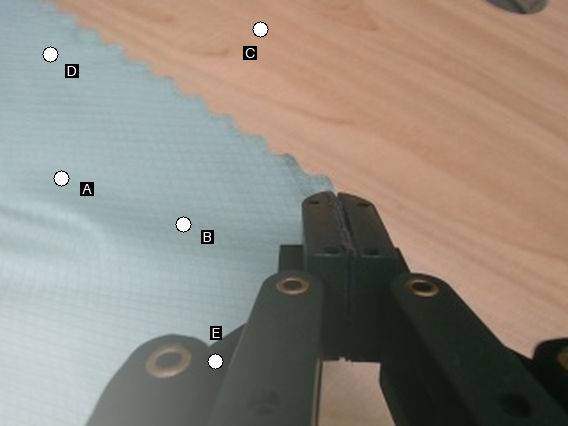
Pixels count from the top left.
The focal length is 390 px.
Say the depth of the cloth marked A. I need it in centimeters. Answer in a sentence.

The camera is 12.4 cm from the cloth marked A.

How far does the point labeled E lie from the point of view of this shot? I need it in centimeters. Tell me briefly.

Maybe 6.2 cm.

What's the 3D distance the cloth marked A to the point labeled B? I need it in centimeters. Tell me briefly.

approx 4.6 cm

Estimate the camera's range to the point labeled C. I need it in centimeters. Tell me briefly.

Somewhere near 18.6 cm.

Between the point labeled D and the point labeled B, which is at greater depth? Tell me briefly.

Probably the point labeled D.

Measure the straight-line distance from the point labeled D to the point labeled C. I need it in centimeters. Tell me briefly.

Roughly 9.2 cm.

